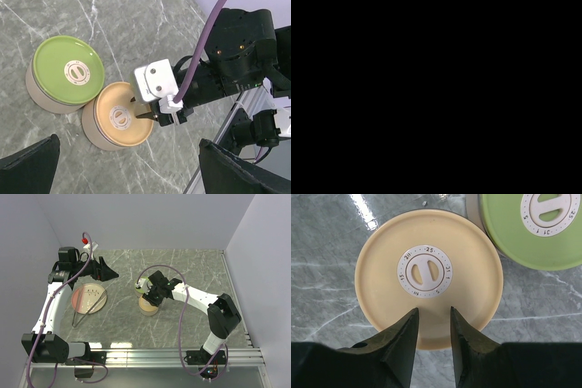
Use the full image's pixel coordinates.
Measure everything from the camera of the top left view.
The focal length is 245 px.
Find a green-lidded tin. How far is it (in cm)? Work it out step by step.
Pixel: (69, 70)
Endpoints: (49, 110), (81, 41)
Size in the image = sqrt((81 - 49)**2 + (110 - 41)**2) = 76 px
Actual size ~ 12.7 cm
Distance = focal length * actual size / size in the image = 245 * 12.7 / 76 = 40.9 cm
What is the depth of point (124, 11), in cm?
58.2
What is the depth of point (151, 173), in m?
0.508
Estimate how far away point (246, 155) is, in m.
0.690
